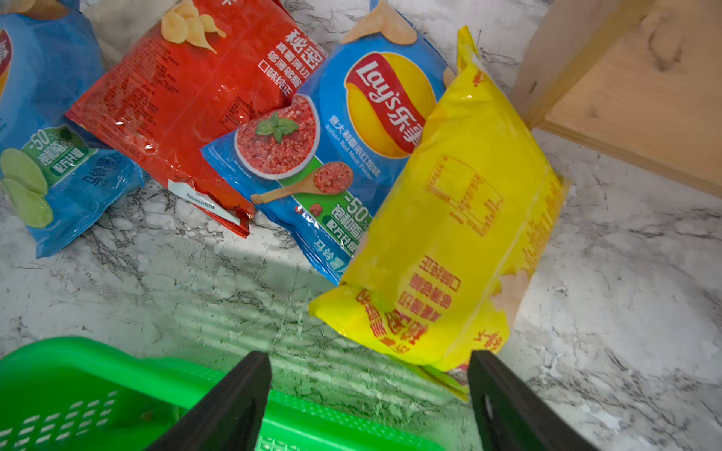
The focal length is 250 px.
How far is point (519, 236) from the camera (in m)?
0.167
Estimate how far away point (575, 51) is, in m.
0.146
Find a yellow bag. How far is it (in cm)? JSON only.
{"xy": [460, 219], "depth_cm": 14.9}
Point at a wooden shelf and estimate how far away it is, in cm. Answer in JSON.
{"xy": [645, 97], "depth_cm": 18.5}
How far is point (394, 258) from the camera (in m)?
0.144
